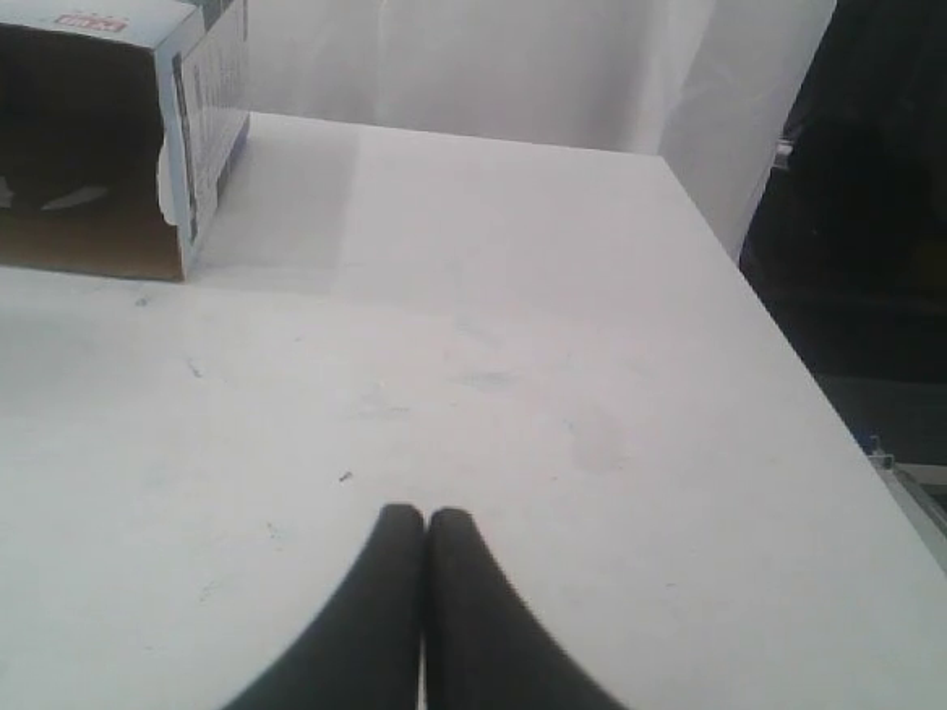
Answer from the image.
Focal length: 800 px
Robot self-check: advance 80 cm in gripper direction; still short of the box @ (205, 101)? Return a boolean. false
Is it a move to the right to line the TCP up with the box @ (205, 101)? Return a boolean. false
Up or down from the gripper's aim in the wrist cam: how far to the box @ (205, 101)? Report lengths in centimeters. up: 4.7 cm
